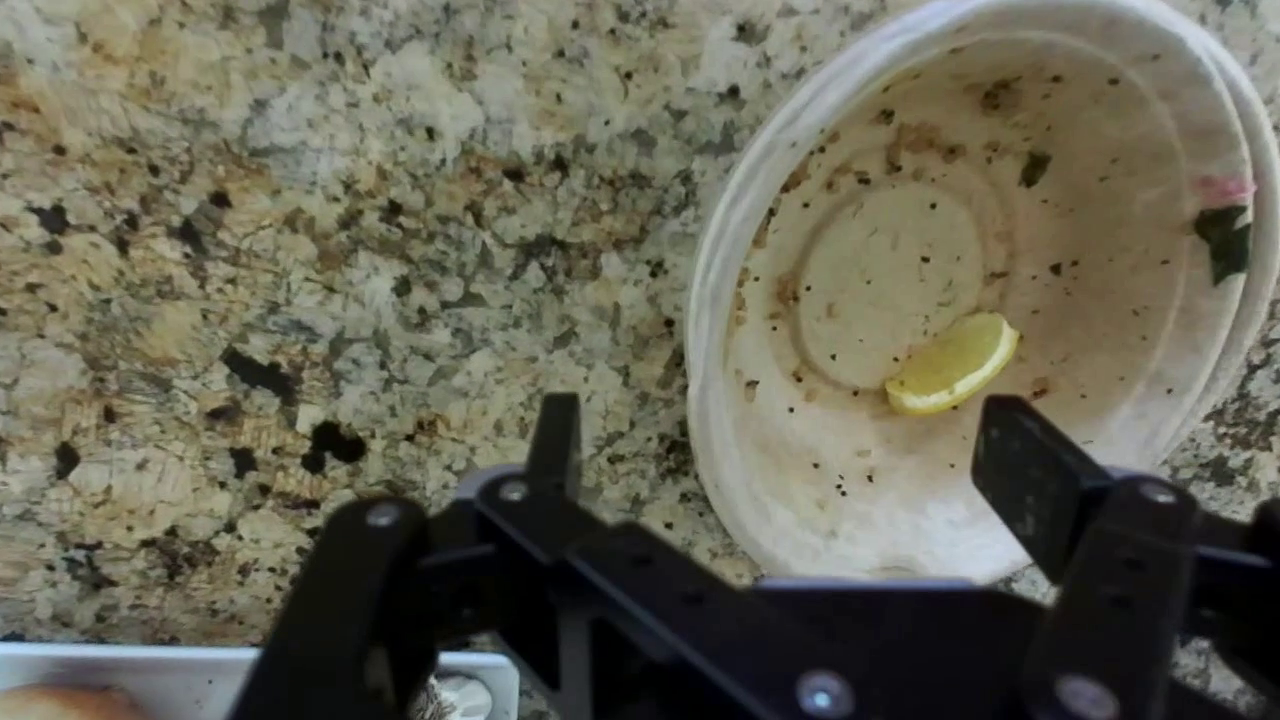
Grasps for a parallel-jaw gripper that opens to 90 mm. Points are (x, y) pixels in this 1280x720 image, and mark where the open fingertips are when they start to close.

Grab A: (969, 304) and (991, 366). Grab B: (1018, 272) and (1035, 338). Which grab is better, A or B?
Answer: A

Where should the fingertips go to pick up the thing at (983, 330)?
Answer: [[866, 429], [1024, 293]]

